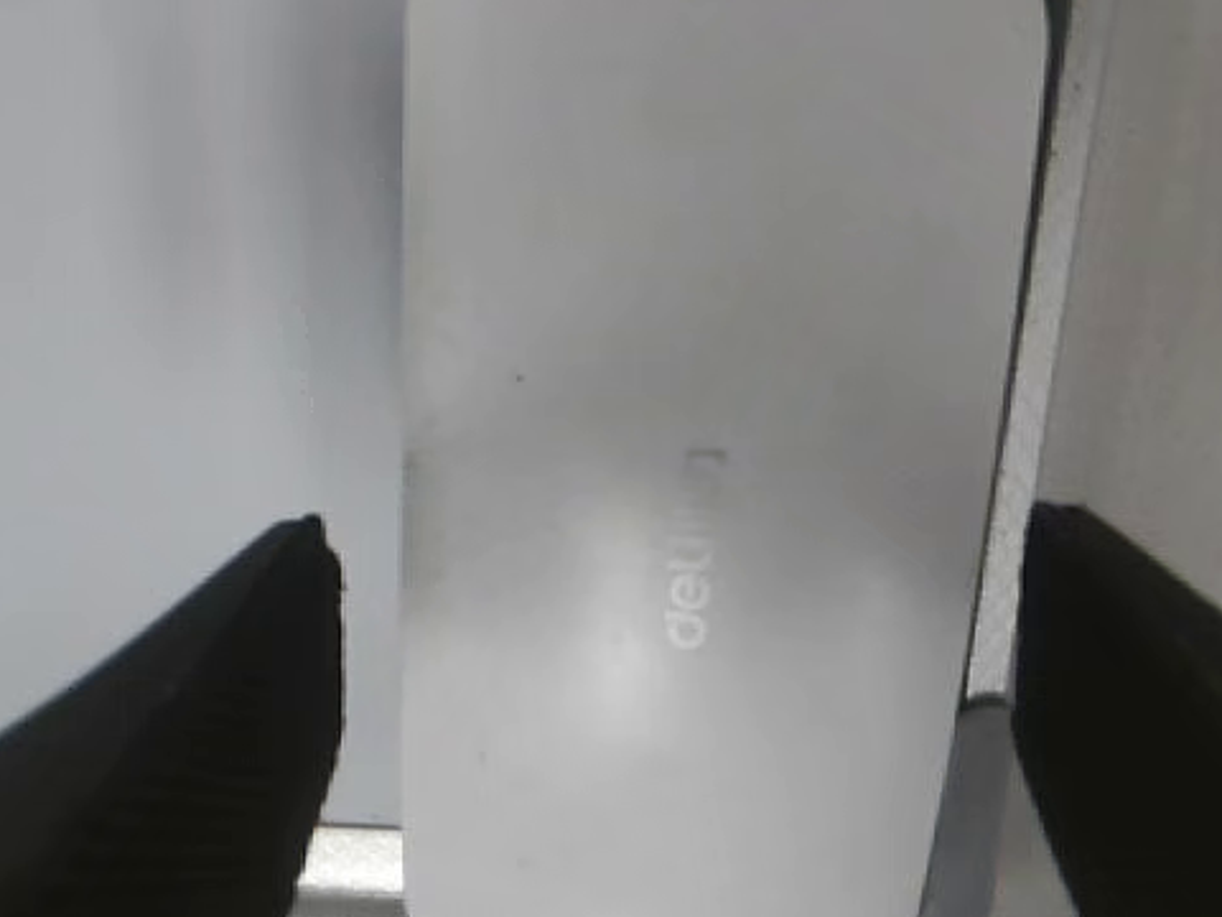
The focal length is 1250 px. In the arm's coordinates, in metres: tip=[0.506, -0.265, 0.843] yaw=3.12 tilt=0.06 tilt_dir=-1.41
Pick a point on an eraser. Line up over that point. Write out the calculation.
Eraser: at (719, 284)
Spot straight below the gripper: (672, 550)
Gap right in the picture ≈ 0.004 m
Gap up in the picture ≈ 0.027 m
Picture right, in the arm's axes = (cos(yaw), sin(yaw)) = (cos(3.12), sin(3.12)) = (-1.000, 0.022)
Picture up, in the arm's axes = (-sin(yaw), cos(yaw)) = (-0.022, -1.000)
Move = gap right × picture right + gap up × picture up = 0.004 × (-1.000, 0.022) + 0.027 × (-0.022, -1.000) = (-0.005, -0.027) m
New position = tip + move = (0.506, -0.265) + (-0.005, -0.027) = (0.501, -0.292) m
Distance to move = √((-0.005)² + (-0.027)²) = 0.027 m
Already lined up (within 0.02 m)? 0.027 ≥ 0.02, so no
